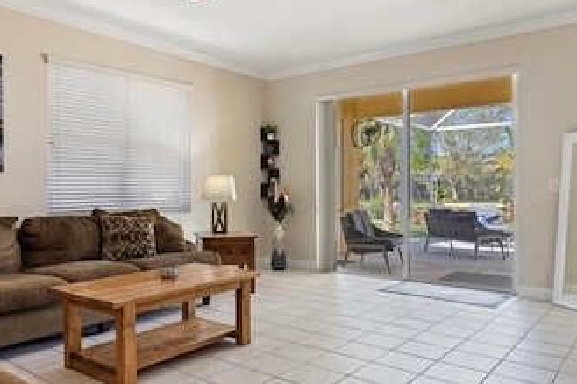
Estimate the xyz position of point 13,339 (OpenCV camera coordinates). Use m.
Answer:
(-1.83, 0.97, 2.98)

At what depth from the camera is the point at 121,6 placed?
14.1 ft

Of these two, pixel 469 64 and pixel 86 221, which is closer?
pixel 86 221

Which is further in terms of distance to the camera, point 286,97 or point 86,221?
point 286,97

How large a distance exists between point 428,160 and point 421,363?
3.44 meters

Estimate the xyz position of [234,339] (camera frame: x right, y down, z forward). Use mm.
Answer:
(-404, 1057, 3407)

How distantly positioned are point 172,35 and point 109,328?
3168 mm

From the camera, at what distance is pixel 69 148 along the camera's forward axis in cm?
445

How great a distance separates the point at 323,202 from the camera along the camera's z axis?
6.61 meters

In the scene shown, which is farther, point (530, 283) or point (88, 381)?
point (530, 283)

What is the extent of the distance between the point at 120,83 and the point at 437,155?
12.4 ft

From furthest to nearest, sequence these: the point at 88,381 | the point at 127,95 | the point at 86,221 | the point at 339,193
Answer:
1. the point at 339,193
2. the point at 127,95
3. the point at 86,221
4. the point at 88,381

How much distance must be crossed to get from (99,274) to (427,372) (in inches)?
95.3

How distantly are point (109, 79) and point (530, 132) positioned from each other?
4233 mm

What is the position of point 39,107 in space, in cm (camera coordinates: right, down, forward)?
(-227, -76, 421)

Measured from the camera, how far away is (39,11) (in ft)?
13.7

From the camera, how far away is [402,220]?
605cm

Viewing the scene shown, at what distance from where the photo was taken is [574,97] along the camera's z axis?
492 cm

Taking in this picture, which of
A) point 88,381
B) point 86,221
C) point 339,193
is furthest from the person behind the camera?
point 339,193

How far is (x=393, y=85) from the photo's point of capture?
19.5 ft

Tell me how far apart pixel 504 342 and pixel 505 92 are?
10.1 ft

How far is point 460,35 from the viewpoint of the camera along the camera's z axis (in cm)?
548

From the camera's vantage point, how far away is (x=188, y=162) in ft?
18.6
